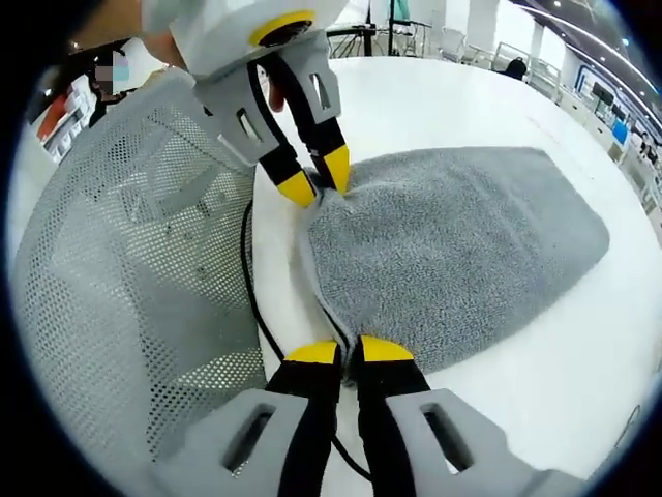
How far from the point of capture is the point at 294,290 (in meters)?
0.148

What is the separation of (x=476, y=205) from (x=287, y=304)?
0.551 ft

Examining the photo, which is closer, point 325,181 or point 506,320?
point 506,320

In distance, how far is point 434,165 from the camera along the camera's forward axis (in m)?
0.180

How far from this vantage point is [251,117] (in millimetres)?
109

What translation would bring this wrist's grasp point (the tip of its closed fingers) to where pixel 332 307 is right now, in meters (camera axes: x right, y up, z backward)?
(-0.017, 0.016, -0.001)

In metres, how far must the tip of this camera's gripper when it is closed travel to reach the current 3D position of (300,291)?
0.050

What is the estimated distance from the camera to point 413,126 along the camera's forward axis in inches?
9.89

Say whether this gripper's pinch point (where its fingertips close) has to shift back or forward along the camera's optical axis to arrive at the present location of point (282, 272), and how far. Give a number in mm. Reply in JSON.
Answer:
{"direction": "forward", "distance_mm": 29}

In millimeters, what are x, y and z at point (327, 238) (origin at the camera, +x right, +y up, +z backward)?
(-11, 2, -153)

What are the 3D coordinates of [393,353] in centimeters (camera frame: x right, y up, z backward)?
(2.3, -5.1, -8.9)

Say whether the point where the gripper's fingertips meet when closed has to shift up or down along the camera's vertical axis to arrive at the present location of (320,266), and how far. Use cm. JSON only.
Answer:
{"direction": "up", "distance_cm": 3.9}

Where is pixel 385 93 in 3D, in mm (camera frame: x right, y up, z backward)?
(76, 264, -322)

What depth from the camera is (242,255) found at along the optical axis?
165 millimetres

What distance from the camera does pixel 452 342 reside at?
11.4 cm

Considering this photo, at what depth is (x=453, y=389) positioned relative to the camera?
0.102 m

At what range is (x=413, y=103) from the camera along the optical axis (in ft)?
0.976

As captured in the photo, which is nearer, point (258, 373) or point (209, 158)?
point (258, 373)

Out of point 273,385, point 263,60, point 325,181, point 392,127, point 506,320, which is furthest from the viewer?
point 392,127

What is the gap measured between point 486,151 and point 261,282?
257 millimetres

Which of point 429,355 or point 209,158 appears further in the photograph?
point 209,158

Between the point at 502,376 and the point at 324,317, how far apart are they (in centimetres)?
13.4

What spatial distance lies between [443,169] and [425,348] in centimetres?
14.9

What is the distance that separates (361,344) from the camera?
0.104m

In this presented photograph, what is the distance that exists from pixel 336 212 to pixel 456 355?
13.0 cm

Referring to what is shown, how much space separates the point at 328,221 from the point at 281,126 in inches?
8.07

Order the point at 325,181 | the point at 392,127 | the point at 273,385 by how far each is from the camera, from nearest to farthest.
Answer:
the point at 273,385 < the point at 325,181 < the point at 392,127
